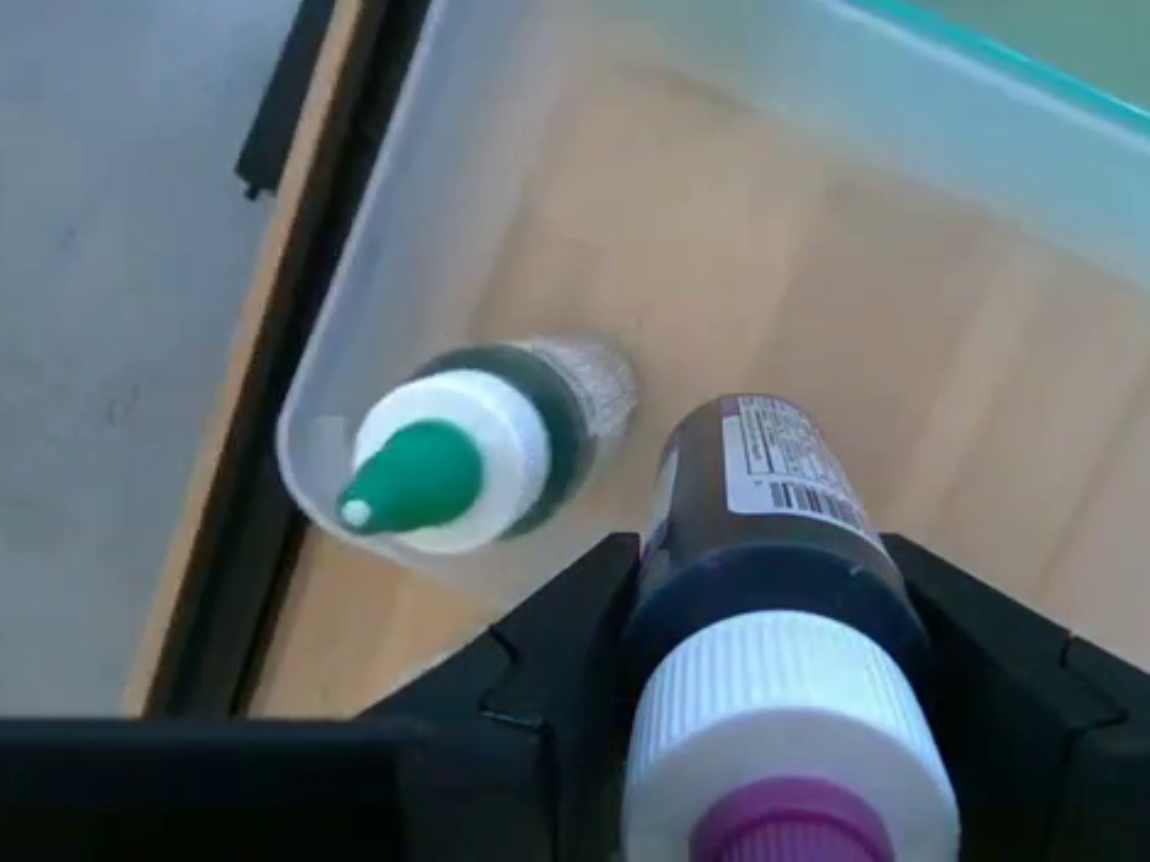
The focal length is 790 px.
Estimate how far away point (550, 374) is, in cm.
14.7
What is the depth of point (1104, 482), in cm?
20.4
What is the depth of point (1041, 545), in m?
0.208
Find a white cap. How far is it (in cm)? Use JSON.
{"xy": [780, 699], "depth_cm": 5.9}
